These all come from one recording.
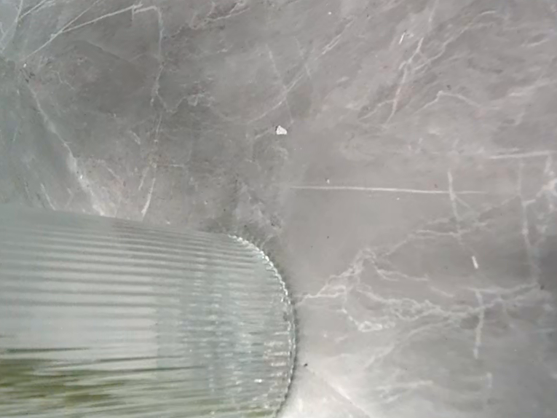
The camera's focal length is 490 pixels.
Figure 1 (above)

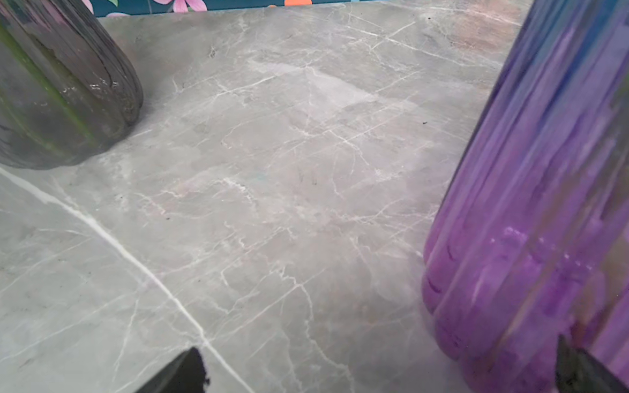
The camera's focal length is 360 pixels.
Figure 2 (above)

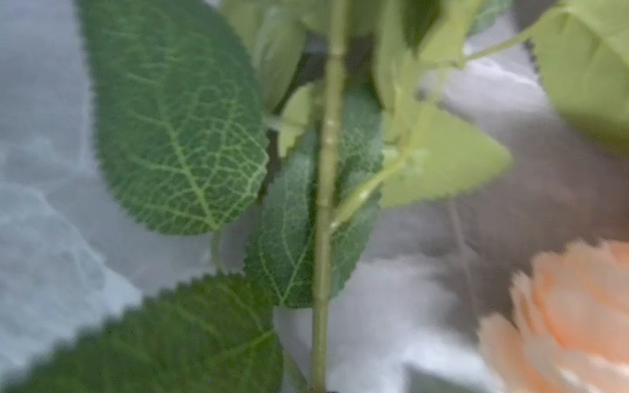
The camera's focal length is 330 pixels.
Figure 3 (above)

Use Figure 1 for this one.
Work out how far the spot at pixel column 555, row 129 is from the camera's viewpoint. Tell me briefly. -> Around 155 mm.
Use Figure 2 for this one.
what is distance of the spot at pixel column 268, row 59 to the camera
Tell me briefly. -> 335 mm from the camera.
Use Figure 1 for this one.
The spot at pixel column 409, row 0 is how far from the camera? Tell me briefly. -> 194 mm from the camera.
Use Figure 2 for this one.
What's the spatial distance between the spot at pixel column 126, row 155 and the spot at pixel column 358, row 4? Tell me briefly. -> Roughly 267 mm in a straight line.
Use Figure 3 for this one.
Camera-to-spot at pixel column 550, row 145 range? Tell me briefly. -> About 103 mm from the camera.
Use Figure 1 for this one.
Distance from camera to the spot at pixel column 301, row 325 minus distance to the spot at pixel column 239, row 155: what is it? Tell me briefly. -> Depth difference is -36 mm.
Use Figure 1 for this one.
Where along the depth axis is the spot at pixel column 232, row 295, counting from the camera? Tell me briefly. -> It's roughly 190 mm from the lens.
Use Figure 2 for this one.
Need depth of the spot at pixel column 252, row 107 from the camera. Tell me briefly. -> It's roughly 296 mm from the lens.
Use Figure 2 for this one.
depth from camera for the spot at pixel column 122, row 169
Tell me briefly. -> It's 273 mm away.
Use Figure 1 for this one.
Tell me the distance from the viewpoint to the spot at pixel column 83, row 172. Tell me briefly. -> 303 mm from the camera.
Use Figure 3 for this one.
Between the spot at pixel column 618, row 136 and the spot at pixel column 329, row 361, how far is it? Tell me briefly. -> Roughly 108 mm.
